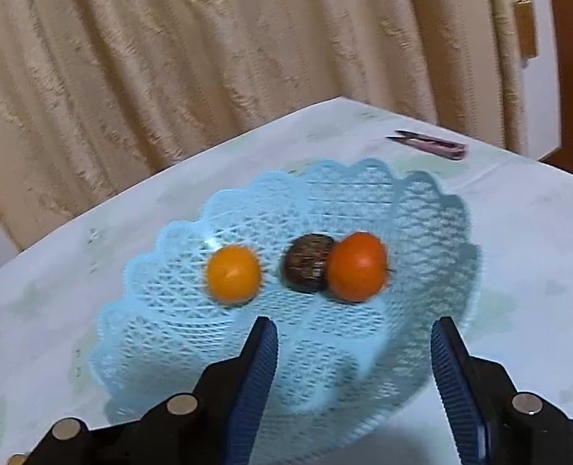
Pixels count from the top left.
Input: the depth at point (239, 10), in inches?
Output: It's 27.0 in away.
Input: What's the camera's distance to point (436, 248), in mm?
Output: 208 mm.
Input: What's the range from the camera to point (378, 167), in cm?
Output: Close to 25.3 cm.
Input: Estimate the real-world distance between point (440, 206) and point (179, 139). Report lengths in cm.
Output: Estimated: 64.2 cm.
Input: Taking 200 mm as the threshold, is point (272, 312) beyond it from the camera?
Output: Yep
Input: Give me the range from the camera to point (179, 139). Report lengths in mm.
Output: I'd estimate 754 mm.
